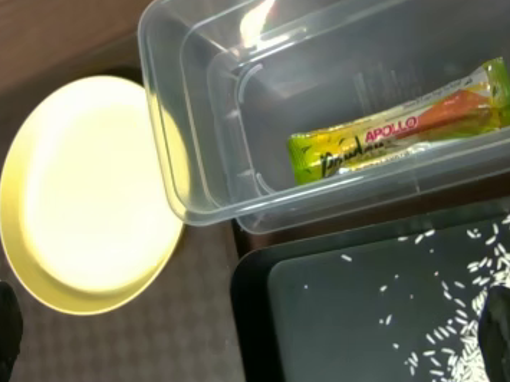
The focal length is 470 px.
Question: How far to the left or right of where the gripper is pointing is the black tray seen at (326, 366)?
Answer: right: 51 millimetres

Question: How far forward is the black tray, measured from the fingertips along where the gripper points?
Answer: 139 millimetres

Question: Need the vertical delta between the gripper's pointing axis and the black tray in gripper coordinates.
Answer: down: 172 millimetres

